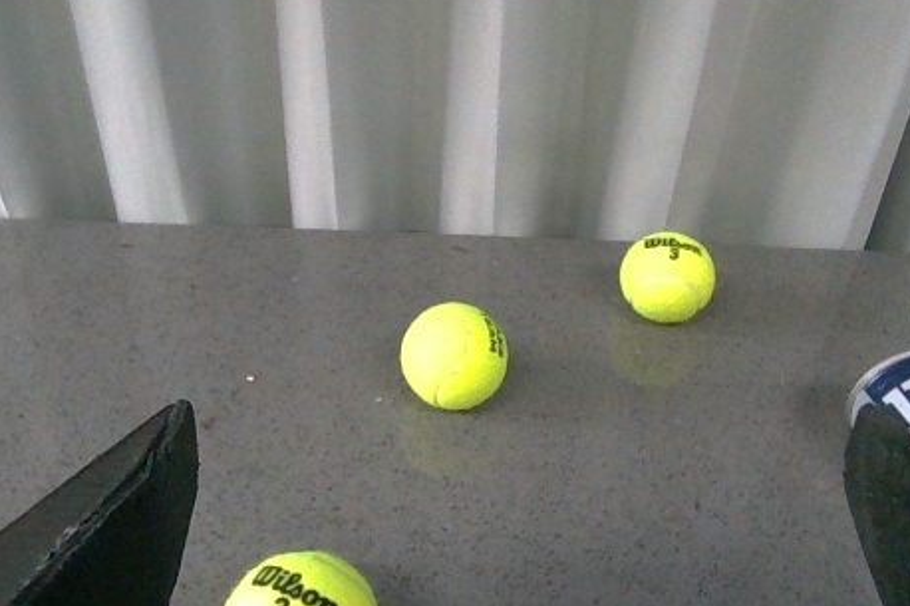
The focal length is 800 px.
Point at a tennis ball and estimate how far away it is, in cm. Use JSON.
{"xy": [454, 356], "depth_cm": 47.4}
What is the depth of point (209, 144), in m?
0.675
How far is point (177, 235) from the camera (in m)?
0.681
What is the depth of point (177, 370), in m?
0.526
